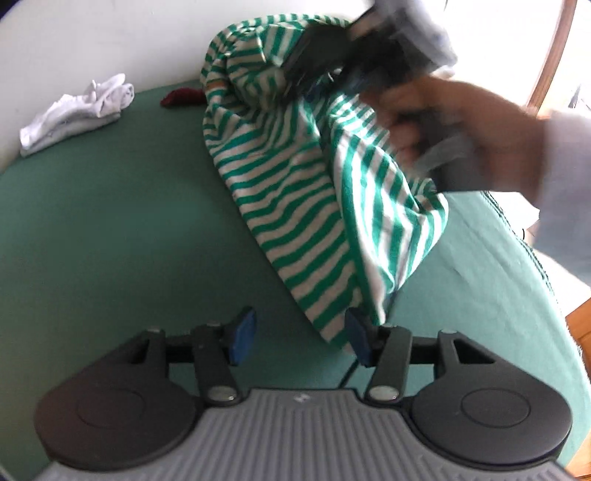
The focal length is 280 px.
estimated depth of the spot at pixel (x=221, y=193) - 25.9 centimeters.
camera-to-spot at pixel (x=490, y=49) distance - 54.1 centimeters.
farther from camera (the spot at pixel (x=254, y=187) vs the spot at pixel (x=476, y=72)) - The spot at pixel (x=476, y=72).
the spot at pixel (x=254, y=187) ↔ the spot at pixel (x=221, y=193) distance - 4.0 centimeters.
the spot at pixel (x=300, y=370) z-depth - 16.7 centimeters.
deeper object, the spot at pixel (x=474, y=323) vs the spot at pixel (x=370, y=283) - The spot at pixel (x=474, y=323).
